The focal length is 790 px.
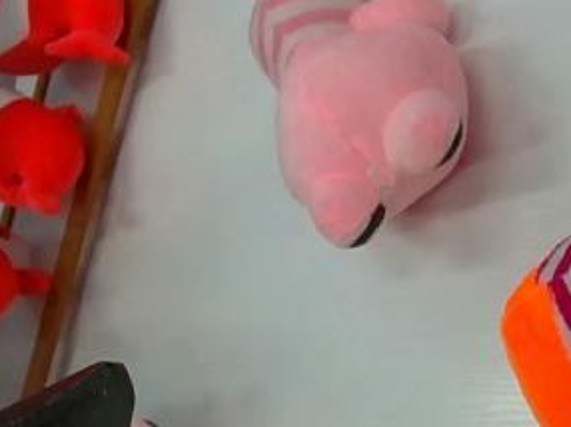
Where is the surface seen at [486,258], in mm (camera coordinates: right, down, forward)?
(99, 22, 380)

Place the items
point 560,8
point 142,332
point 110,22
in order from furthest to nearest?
point 110,22 → point 142,332 → point 560,8

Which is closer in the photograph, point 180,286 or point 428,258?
point 428,258

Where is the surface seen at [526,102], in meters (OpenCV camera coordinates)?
(0.119, -0.055, 0.384)

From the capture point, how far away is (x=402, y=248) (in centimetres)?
42.6

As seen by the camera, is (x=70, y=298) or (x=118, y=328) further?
(x=70, y=298)

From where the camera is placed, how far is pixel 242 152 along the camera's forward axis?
570 mm

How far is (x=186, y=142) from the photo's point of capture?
634 millimetres

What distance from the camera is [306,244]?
1.614 feet

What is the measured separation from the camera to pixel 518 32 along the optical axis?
39.9 cm

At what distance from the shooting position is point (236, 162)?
22.60 inches

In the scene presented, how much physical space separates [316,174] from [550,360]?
159 millimetres

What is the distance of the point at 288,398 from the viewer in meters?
0.47

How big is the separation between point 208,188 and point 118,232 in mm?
131

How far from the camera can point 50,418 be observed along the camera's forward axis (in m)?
0.12

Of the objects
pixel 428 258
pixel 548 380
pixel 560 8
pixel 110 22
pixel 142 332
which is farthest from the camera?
pixel 110 22

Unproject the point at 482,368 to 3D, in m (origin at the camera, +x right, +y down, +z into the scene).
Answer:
(0.094, 0.074, 0.366)

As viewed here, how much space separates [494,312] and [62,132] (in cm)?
44.7

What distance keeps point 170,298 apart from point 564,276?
0.39 m

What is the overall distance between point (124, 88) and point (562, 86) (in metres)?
0.44

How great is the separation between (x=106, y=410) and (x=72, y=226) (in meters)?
0.59

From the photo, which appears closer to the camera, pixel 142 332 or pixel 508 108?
pixel 508 108

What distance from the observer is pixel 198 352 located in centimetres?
55.5
